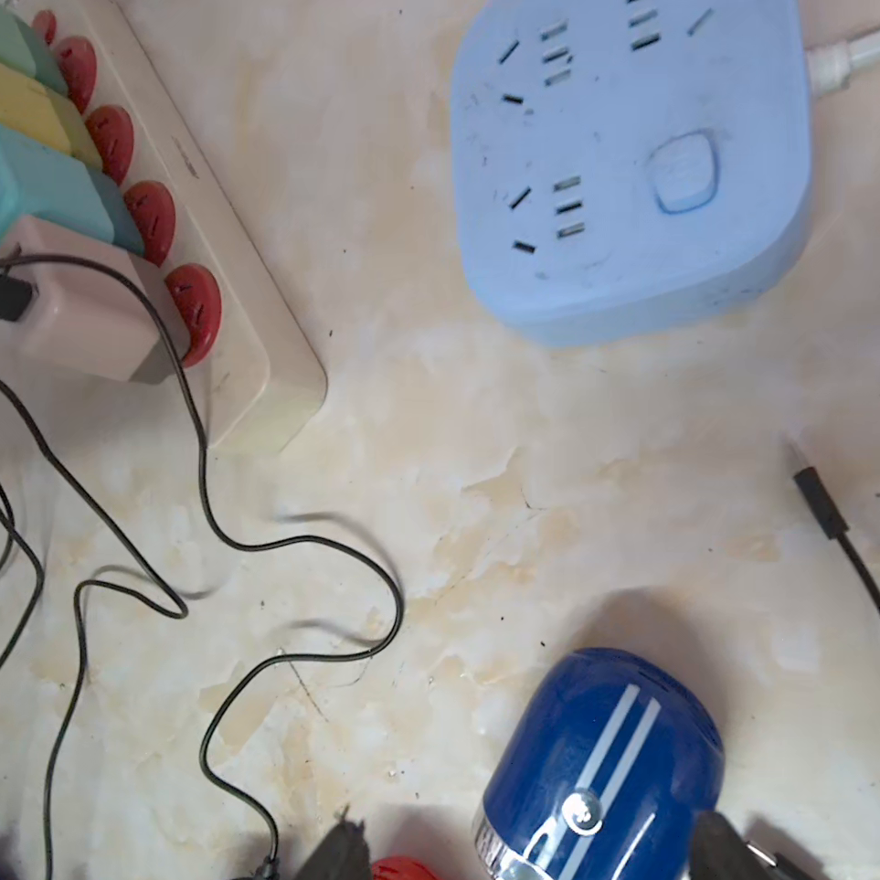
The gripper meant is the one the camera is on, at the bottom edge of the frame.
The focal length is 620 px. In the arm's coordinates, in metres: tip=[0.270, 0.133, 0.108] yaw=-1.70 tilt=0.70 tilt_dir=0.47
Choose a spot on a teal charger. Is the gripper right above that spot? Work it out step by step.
Teal charger: pixel (42, 185)
Where the gripper would land: (648, 744)
Error right in the image ~ -0.192 m
Error up in the image ~ 0.161 m
Image right, in the arm's axes = (cos(yaw), sin(yaw)) = (cos(-1.70), sin(-1.70)) = (-0.129, -0.992)
Image up, in the arm's axes = (-sin(yaw), cos(yaw)) = (0.992, -0.129)
Move = error right * image right + error up * image up = -0.192 * (-0.129, -0.992) + 0.161 * (0.992, -0.129) = (0.184, 0.170) m
Target = tip + move = (0.270, 0.133) + (0.184, 0.170) = (0.454, 0.303) m
Length of the move = sqrt(0.184**2 + 0.170**2) = 0.251 m
Lined up (within 0.02 m)? 0.251 >= 0.02, so no
